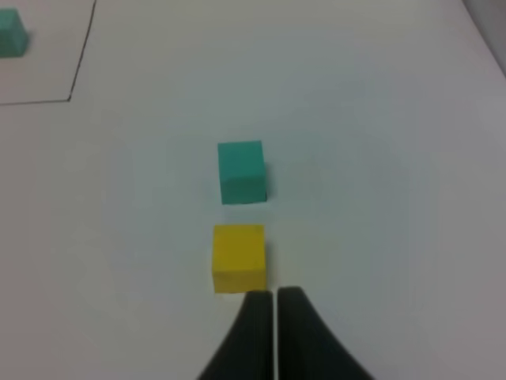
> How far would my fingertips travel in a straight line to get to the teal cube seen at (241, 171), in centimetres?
around 29.8 cm
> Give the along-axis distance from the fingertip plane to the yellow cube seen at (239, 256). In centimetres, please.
around 21.7 cm
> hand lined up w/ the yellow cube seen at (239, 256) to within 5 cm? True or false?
false
